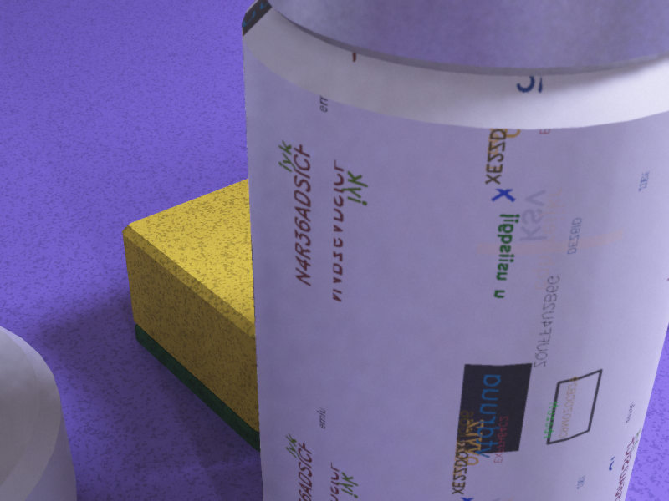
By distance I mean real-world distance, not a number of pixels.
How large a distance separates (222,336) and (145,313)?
0.138 ft

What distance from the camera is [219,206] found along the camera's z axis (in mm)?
277

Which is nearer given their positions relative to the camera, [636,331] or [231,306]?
[636,331]

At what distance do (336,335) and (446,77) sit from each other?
0.150ft

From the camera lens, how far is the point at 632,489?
242 millimetres

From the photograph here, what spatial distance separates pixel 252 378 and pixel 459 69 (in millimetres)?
131

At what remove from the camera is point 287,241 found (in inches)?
5.94

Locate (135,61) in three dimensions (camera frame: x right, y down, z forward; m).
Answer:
(-0.095, -0.091, 0.469)

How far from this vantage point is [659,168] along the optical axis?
5.26 inches

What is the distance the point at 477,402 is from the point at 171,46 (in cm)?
37.4

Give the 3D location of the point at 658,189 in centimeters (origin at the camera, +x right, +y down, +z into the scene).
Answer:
(4.5, -0.8, 13.6)

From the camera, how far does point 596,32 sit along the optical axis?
121 mm

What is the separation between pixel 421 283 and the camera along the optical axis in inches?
5.45

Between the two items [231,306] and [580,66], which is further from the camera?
[231,306]

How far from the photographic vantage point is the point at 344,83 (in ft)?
0.426

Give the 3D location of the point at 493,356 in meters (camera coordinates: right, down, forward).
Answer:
(0.023, 0.016, 0.144)

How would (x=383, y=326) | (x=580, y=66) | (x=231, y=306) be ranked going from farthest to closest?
1. (x=231, y=306)
2. (x=383, y=326)
3. (x=580, y=66)

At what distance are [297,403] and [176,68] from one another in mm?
323

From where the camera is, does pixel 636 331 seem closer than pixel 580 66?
No

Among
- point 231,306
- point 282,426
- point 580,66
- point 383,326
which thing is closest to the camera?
point 580,66

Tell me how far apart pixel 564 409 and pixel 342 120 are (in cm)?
5.9

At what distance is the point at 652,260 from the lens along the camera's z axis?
5.69 inches

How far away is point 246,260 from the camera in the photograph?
254 millimetres
